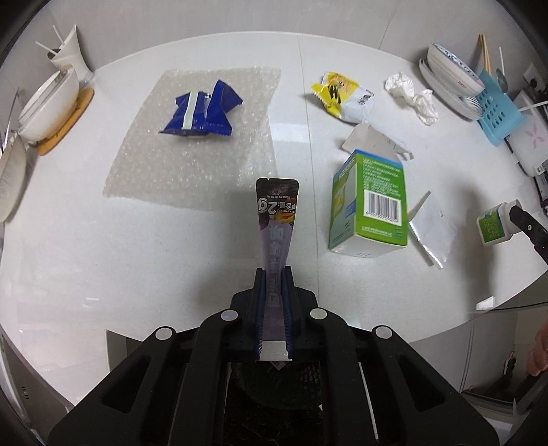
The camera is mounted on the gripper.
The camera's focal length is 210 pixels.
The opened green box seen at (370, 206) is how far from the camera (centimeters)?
13.5

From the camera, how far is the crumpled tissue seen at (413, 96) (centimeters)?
22.2

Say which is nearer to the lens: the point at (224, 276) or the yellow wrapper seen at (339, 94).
point at (224, 276)

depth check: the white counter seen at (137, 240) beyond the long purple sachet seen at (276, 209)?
Yep.

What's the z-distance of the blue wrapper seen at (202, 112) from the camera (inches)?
6.8

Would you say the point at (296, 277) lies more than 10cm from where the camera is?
Yep.

